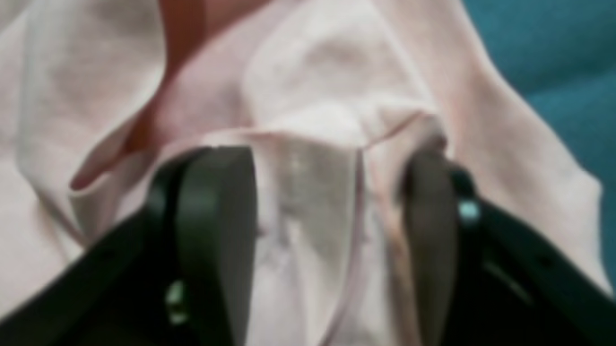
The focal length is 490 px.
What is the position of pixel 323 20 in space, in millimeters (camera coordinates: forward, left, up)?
(117, -4, 35)

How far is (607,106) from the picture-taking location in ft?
0.352

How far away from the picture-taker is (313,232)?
0.341 ft

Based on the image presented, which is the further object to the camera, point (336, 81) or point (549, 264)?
point (336, 81)

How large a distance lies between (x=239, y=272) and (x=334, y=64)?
50 mm

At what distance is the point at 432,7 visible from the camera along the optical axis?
124mm

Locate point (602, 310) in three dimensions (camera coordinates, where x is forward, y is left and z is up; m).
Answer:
(0.063, -0.040, -0.018)

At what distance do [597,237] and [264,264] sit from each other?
73 mm

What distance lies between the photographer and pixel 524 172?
0.109 meters

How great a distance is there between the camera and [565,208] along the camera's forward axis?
10.5cm

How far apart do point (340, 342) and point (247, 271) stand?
24 mm

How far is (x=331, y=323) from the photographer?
3.86 inches

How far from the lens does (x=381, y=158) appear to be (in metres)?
0.103

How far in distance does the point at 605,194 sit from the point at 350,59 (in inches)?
2.50

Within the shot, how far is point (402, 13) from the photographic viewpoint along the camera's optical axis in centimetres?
12.7

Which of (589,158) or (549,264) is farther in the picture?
(589,158)

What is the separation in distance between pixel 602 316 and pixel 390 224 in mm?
46

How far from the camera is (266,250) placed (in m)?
0.107

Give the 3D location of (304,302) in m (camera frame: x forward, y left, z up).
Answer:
(0.102, 0.001, -0.027)

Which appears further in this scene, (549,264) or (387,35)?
(387,35)

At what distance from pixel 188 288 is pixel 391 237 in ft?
0.138
